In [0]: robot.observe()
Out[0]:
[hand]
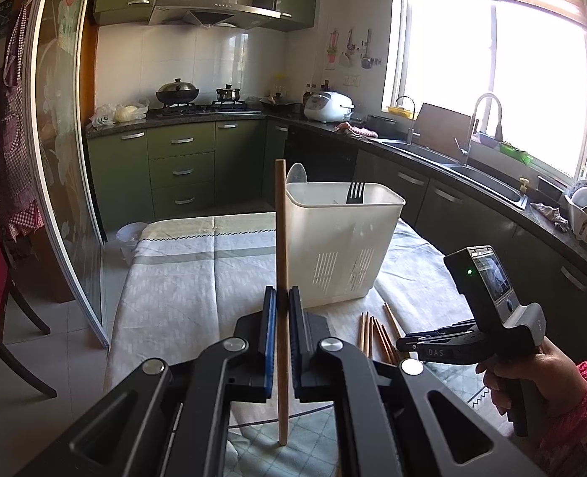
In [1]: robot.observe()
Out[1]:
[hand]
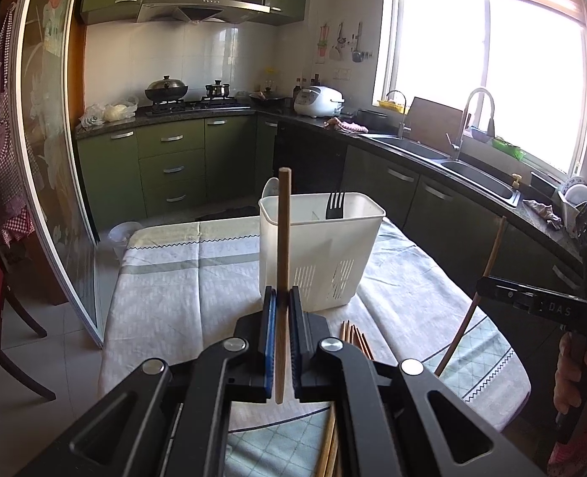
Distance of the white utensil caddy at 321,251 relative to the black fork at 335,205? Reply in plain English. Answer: It comes to 7.7 centimeters.
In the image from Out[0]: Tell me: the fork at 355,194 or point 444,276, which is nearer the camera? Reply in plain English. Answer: That would be the fork at 355,194.
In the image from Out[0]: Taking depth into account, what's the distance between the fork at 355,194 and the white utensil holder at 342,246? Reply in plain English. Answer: Around 8.2 centimeters, point to point.
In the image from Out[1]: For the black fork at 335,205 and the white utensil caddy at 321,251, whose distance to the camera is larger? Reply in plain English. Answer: the black fork
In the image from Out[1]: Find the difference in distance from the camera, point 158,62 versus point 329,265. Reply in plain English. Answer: 116.9 centimeters farther.
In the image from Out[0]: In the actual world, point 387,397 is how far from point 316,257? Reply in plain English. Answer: ~23.0 centimeters
